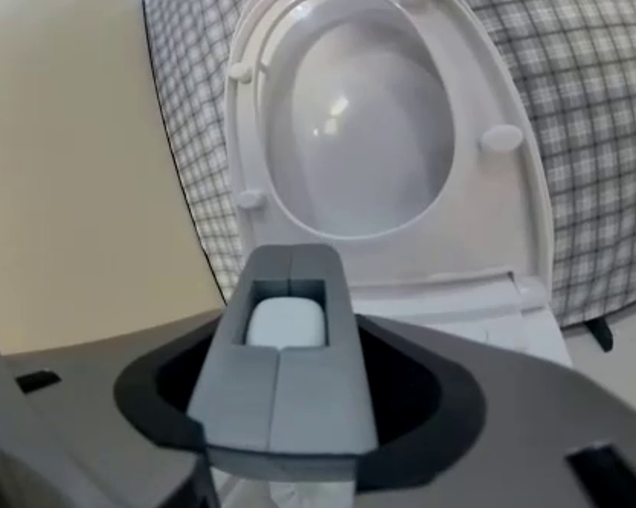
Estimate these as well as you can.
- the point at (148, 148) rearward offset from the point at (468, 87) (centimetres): 58.3
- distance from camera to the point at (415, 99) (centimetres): 22.8
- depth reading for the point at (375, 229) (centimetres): 30.3
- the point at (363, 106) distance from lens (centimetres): 25.7
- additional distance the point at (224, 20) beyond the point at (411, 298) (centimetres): 17.6
